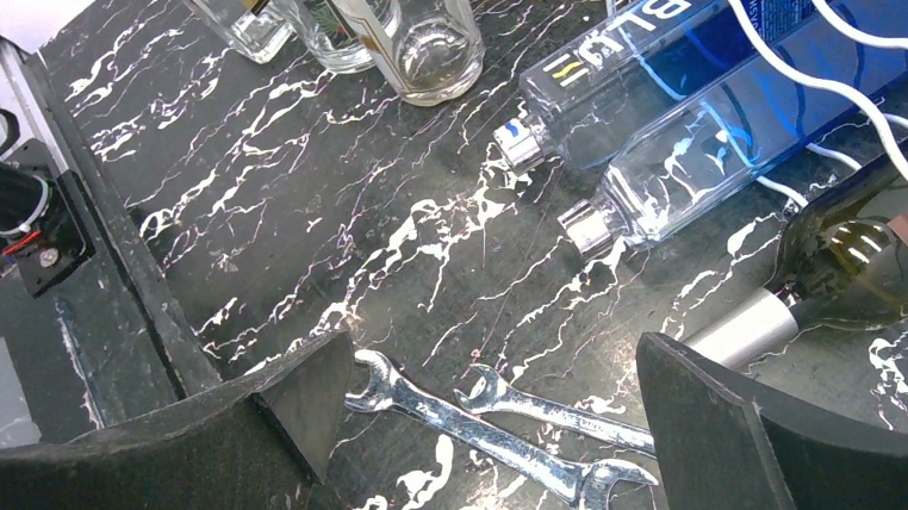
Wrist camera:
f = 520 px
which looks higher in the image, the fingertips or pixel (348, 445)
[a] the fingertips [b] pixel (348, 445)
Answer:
[a]
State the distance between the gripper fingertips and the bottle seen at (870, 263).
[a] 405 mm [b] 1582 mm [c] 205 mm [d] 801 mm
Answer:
[c]
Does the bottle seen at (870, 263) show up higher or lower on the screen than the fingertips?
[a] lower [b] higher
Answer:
[b]
